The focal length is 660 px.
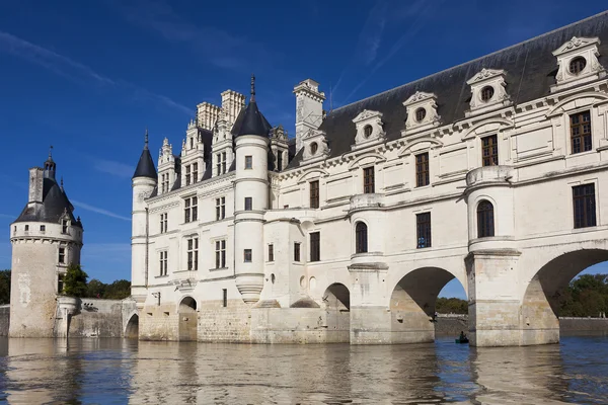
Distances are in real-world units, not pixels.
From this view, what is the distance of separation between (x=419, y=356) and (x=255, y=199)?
55.8 feet

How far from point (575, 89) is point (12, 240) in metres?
49.7

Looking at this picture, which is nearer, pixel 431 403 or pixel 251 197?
pixel 431 403

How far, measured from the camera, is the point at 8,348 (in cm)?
3484

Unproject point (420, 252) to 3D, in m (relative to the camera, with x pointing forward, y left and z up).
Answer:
(30.77, -5.39, -2.33)

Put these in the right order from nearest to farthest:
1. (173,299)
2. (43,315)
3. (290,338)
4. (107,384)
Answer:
(107,384) < (290,338) < (173,299) < (43,315)

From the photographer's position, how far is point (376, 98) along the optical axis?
3822cm

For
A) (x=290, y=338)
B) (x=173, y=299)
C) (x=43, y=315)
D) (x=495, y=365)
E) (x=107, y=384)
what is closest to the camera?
(x=107, y=384)

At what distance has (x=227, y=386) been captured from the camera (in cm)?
1391

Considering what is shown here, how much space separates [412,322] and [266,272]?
8611mm

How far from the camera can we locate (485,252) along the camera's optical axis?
26547mm

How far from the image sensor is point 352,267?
3219 centimetres

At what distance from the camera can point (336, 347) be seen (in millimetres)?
30156

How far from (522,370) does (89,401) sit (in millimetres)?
10219

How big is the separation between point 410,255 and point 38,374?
715 inches

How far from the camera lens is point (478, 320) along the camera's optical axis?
26047 millimetres

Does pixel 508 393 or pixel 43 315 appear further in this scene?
pixel 43 315

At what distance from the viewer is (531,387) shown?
42.0 feet

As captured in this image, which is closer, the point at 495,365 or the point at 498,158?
the point at 495,365

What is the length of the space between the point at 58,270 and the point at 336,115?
104 feet

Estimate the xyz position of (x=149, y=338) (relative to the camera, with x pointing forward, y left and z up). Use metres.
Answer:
(44.31, 10.33, -9.12)

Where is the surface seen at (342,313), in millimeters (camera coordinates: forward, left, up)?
(36500, -2093, -6113)

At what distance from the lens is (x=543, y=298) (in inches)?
1080
